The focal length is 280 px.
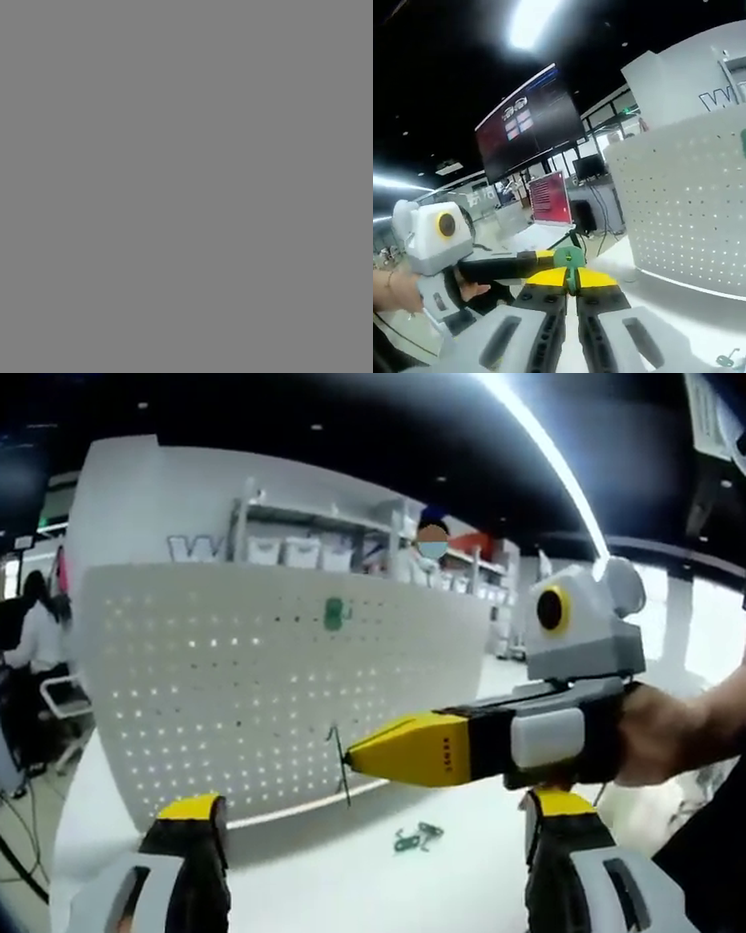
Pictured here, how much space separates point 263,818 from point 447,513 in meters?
4.49

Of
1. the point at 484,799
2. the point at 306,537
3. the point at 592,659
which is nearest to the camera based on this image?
the point at 592,659

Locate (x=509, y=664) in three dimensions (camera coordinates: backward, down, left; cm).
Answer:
(-186.2, 7.9, -98.2)

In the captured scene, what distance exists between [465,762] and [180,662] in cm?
30.0

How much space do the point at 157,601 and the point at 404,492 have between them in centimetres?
383.5

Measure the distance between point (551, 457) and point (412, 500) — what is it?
218.2cm

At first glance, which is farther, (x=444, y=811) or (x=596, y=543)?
(x=596, y=543)

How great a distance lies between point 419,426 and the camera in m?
2.02

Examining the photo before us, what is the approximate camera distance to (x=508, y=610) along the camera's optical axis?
14.775 ft

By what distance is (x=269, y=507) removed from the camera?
1.99 meters

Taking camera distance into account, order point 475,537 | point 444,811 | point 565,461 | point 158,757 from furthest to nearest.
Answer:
point 475,537 > point 565,461 > point 444,811 > point 158,757

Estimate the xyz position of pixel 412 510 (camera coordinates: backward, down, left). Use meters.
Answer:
(-3.174, -1.768, -0.492)

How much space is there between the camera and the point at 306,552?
2.18m

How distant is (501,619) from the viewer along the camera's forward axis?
173.22 inches

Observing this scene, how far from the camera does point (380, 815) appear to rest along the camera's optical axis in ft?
1.37

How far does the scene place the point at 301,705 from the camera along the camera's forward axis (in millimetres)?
370

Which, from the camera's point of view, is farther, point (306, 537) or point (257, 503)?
point (306, 537)

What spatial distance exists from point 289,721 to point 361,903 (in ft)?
0.86

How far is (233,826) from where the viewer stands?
334mm

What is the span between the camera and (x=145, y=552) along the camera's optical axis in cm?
184.4

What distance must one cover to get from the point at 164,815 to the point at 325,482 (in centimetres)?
337.6

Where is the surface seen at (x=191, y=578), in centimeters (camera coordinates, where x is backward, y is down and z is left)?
(-25.1, -8.2, 19.5)

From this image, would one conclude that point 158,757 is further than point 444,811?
No
